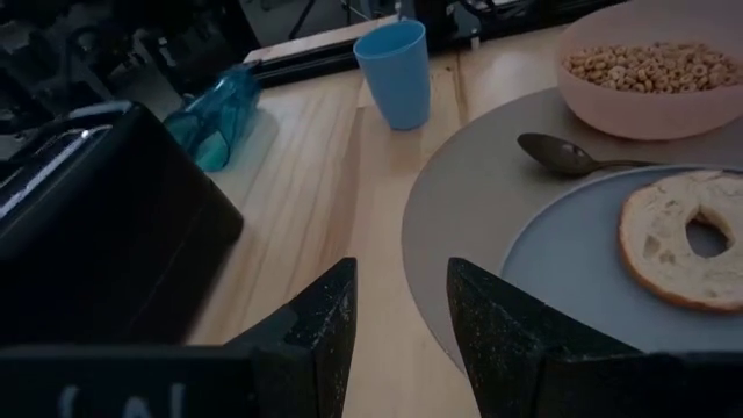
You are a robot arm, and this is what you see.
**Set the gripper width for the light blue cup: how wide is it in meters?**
0.065 m

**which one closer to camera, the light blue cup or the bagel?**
the bagel

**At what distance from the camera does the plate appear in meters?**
0.272 m

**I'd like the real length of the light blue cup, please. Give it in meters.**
0.113 m

